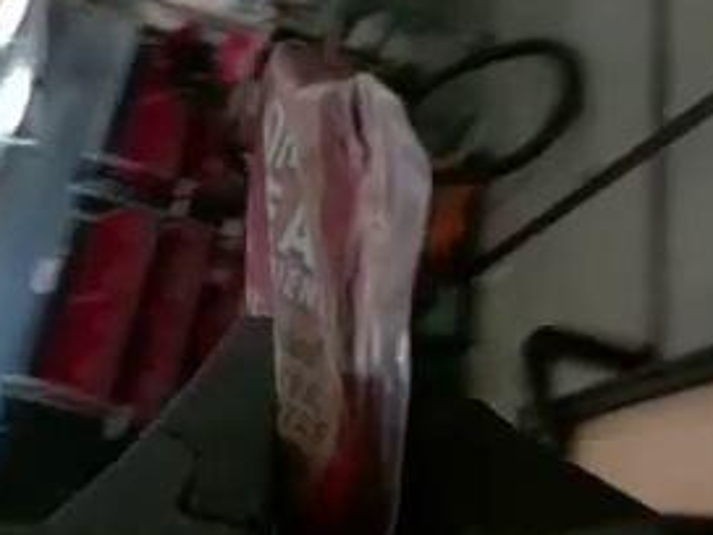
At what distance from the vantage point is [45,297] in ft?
14.216

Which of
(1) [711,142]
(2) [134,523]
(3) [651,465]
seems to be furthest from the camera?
(1) [711,142]

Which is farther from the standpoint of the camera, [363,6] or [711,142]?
[363,6]

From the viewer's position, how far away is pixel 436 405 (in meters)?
0.081

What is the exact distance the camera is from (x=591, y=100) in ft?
9.073

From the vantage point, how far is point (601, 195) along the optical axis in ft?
8.390

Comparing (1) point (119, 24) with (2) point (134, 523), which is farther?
(1) point (119, 24)

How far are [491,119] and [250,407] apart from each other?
11.396 ft

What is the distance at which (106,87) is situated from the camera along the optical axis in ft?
16.001

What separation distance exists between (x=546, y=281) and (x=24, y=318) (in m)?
2.927

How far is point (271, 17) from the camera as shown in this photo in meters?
3.773

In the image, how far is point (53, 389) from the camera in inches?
163.89

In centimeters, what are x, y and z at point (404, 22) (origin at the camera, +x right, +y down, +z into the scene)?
(21.2, -113.8, 396.2)

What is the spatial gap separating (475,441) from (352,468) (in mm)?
11

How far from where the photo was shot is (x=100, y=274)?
172.14 inches

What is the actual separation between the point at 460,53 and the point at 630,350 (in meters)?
3.242

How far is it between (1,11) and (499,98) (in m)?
3.033

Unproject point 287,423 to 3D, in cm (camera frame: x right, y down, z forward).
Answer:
(-0.7, 1.4, 8.0)

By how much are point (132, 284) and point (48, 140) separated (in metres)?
1.128

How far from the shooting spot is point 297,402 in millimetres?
80

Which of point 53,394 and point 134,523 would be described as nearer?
point 134,523

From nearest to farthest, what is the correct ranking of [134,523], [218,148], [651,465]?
[134,523] → [651,465] → [218,148]

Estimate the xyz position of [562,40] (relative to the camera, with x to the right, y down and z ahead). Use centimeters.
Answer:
(69.6, -79.1, 305.9)
